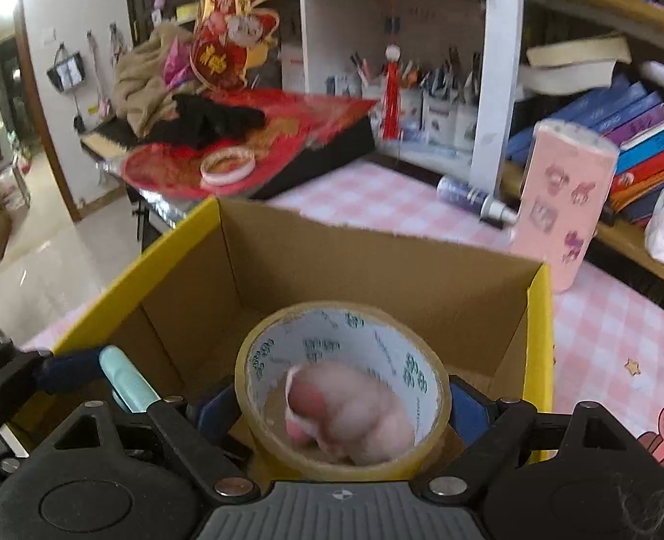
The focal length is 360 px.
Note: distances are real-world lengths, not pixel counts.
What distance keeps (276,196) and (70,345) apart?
0.38m

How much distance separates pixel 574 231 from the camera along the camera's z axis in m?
0.29

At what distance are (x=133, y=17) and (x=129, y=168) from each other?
6.998 ft

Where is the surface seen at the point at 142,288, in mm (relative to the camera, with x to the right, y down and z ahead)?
(-124, 10, 217)

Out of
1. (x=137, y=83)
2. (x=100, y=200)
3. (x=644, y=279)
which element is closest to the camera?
(x=644, y=279)

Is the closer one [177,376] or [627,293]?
[177,376]

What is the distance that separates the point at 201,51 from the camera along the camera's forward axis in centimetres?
67.2

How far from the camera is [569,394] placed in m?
0.25

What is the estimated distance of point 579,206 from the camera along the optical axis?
0.28m

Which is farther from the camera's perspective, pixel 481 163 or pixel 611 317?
pixel 481 163

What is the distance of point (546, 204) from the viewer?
11.79 inches

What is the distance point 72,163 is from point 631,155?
8.964 ft

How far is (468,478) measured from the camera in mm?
55

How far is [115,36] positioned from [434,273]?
2632mm

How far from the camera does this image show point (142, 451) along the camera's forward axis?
75 millimetres

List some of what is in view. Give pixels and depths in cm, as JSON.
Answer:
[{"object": "white printed core", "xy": [321, 333], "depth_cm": 15.4}, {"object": "pink-and-white checked cloth", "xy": [622, 331], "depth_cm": 29.7}, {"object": "small purple spray bottle", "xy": [475, 199], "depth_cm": 44.7}]

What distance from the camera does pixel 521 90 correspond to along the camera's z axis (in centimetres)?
38.9

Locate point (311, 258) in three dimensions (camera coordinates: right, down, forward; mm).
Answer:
(-15, -8, 268)
